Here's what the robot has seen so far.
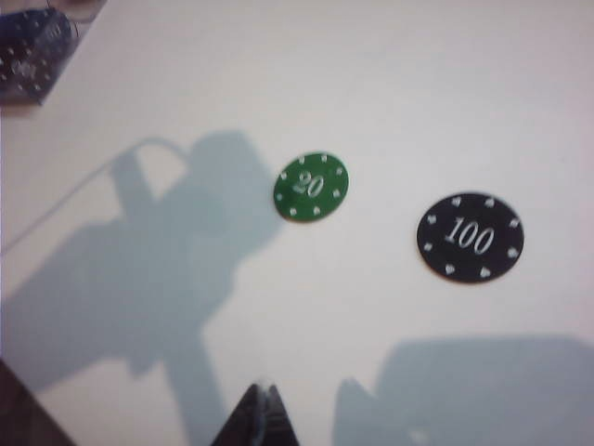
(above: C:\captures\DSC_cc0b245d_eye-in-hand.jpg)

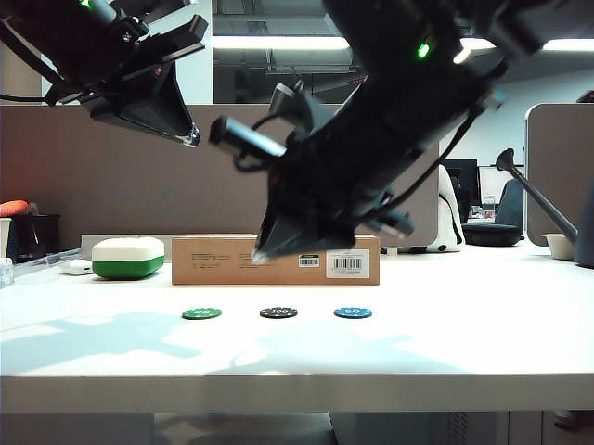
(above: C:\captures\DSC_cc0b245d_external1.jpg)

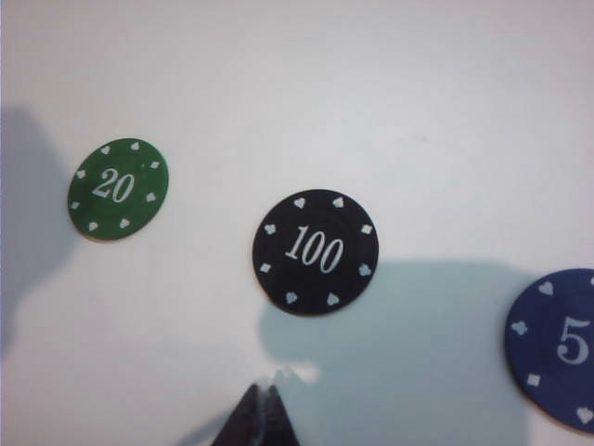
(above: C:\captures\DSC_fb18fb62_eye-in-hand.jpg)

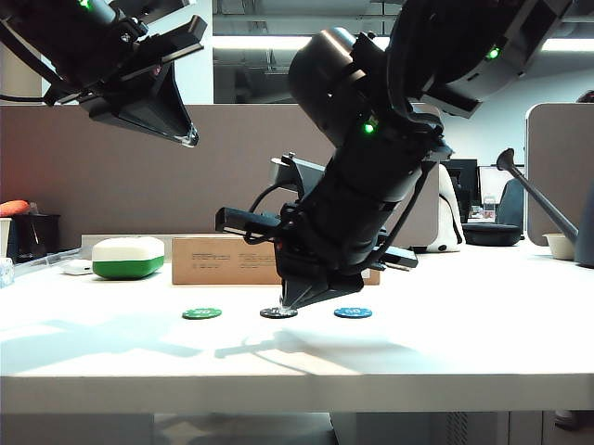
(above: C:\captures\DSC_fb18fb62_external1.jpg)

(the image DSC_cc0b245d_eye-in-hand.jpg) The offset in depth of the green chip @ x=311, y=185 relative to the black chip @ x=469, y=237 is 4.0 centimetres.
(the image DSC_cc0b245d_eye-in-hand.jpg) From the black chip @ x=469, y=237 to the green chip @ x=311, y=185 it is 7.7 centimetres.
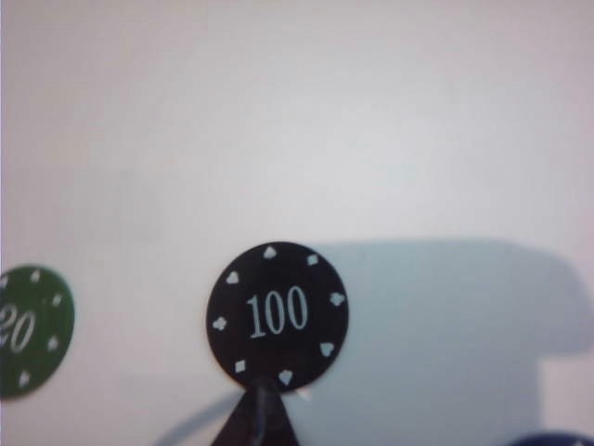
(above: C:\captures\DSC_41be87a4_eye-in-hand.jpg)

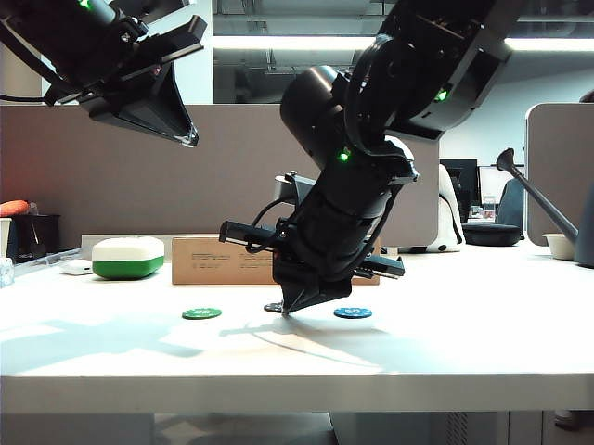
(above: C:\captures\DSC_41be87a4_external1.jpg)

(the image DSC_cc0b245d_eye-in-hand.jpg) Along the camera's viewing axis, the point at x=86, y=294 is 23.2 centimetres out.
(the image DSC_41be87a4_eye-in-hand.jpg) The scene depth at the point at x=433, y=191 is 11.1 centimetres.
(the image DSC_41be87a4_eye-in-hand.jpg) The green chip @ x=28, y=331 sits 12.6 centimetres from the camera.
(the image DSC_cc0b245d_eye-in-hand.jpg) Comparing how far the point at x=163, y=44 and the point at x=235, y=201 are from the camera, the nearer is the point at x=235, y=201.
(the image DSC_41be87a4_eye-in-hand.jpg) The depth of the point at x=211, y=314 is 11.4 centimetres.
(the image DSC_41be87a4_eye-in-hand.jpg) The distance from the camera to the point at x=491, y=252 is 10.3 centimetres.
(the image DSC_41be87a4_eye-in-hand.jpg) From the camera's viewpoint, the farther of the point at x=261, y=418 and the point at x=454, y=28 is the point at x=454, y=28.
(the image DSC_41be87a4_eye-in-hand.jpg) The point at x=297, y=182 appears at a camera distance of 12.1 centimetres.
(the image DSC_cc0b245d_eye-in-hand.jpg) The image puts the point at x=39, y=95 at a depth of 34.5 centimetres.
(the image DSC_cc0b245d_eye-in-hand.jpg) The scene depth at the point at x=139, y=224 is 24.1 centimetres.
